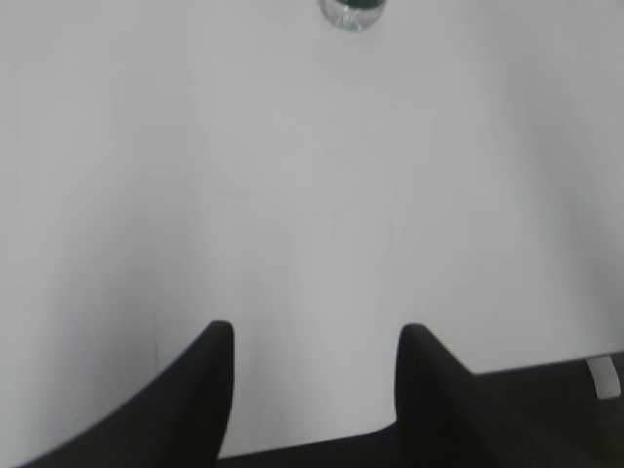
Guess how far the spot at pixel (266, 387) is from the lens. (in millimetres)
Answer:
294 mm
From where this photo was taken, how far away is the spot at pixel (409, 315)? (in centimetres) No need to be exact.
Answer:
32 cm
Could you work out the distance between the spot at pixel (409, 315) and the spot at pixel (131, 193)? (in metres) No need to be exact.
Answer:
0.21 m
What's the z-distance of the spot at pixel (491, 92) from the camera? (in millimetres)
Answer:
427 mm
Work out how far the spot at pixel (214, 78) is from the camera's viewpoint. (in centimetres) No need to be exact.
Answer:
40 cm
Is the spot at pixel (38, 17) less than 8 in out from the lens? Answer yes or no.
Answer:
no
